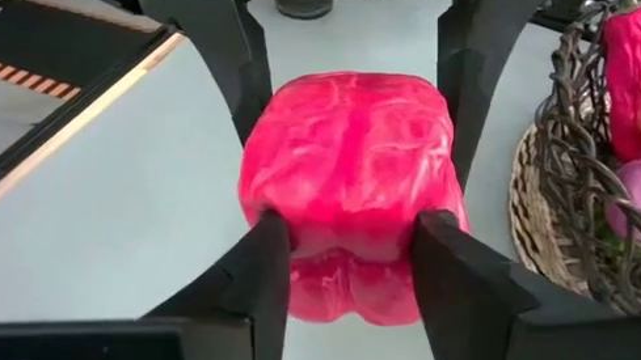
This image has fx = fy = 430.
**Question:** Give me the depth of the surface at (x=434, y=265). I need it in millimetres. Reply in plain English.
**Answer:** Maybe 87 millimetres.

**Question:** please estimate depth for the surface at (x=345, y=9)
I need it in millimetres. Reply in plain English.
**Answer:** Somewhere near 446 millimetres.

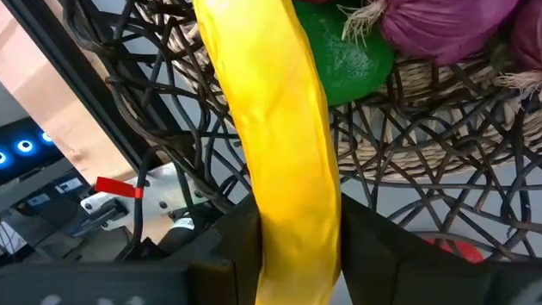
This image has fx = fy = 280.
**Question:** Give me the depth of the banana at (x=296, y=230). I need it in millimetres. Reply in plain English.
**Answer:** Maybe 86 millimetres.

**Question:** please estimate depth for the surface at (x=253, y=175)
I need it in millimetres. Reply in plain English.
**Answer:** Somewhere near 86 millimetres.

